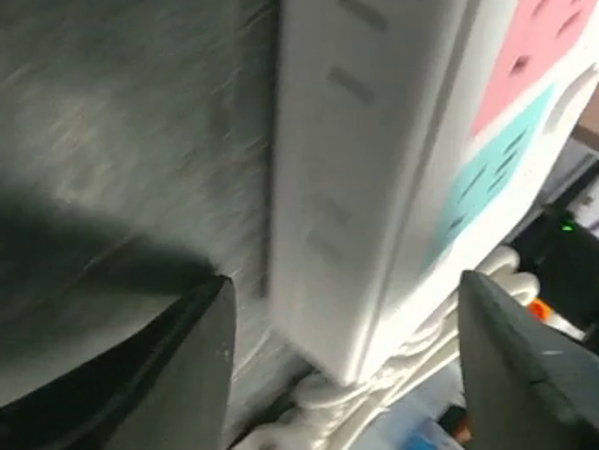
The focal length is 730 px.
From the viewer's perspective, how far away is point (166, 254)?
0.129 m

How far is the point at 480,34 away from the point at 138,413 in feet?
0.195

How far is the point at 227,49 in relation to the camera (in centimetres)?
10.3

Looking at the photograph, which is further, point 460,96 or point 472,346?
point 472,346

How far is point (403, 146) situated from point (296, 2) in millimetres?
25

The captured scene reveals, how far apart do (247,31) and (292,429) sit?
0.177 meters

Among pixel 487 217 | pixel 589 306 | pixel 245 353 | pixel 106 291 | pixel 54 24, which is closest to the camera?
pixel 54 24

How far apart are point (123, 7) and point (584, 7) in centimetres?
7.2

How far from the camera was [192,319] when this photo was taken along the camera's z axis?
113 mm

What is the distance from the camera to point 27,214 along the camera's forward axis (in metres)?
0.095

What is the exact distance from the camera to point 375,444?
580mm

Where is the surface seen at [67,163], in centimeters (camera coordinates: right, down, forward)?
(-2.9, -0.8, 9.4)

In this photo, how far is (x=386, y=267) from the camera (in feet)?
0.428

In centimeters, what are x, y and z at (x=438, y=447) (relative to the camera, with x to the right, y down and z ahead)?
(16.7, 26.5, 86.9)

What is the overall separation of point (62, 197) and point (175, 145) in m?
0.019

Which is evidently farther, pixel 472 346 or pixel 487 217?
pixel 487 217

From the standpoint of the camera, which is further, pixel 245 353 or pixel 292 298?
pixel 245 353

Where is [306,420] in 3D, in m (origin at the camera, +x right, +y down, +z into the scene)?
(0.003, 0.068, 0.257)

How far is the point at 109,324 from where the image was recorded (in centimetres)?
13.1

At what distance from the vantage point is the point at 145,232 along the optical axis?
0.119 m

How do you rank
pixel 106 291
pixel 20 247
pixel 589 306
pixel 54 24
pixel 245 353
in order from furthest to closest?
pixel 589 306 → pixel 245 353 → pixel 106 291 → pixel 20 247 → pixel 54 24

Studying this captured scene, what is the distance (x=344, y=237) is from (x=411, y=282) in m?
0.020

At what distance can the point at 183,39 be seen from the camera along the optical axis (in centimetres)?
9.5
